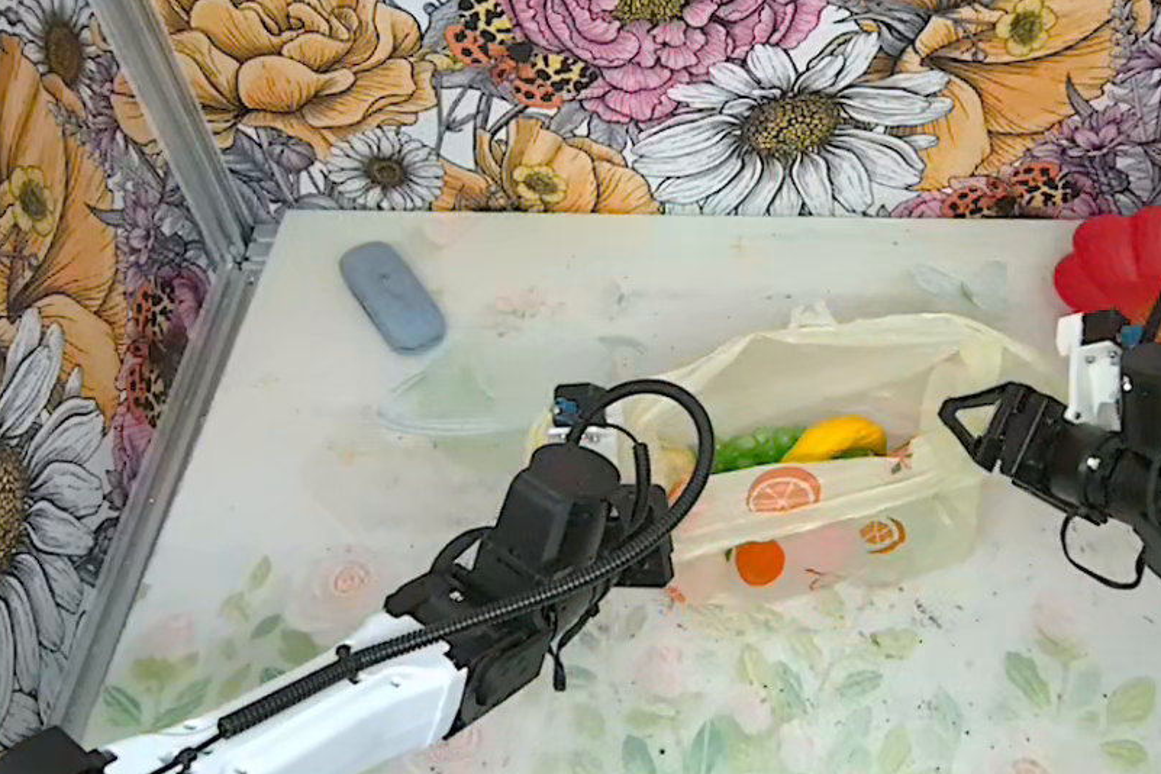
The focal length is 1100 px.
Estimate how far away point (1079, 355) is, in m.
0.812
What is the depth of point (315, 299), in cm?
120.3
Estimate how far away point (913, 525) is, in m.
0.902
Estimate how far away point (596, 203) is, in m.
1.259
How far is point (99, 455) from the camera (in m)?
1.018
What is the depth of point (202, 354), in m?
1.194
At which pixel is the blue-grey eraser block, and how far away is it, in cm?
(394, 302), 113.0 cm
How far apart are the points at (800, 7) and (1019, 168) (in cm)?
32.9
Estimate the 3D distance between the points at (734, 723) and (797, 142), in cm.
60.9
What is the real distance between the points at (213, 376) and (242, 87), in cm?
29.8
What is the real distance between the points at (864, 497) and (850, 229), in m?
0.466
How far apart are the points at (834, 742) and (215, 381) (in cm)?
70.7
